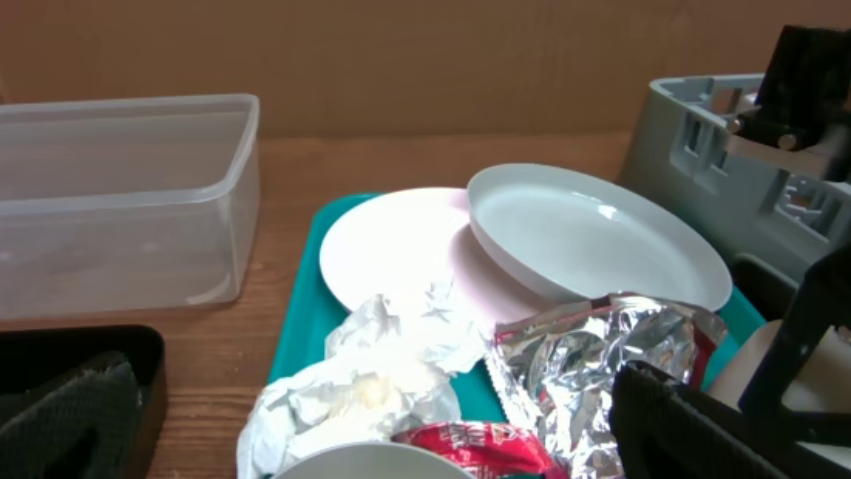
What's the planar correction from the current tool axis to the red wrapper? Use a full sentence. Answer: Aiming the tool tip at the red wrapper without moving forward requires 5.6 cm right and 13.8 cm down.
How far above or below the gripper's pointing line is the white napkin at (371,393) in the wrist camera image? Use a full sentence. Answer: In the tool frame, the up-or-down offset from the tool line to the white napkin is 11.3 cm down.
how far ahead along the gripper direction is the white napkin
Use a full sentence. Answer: The forward distance from the fingertips along the tool axis to the white napkin is 10.2 cm.
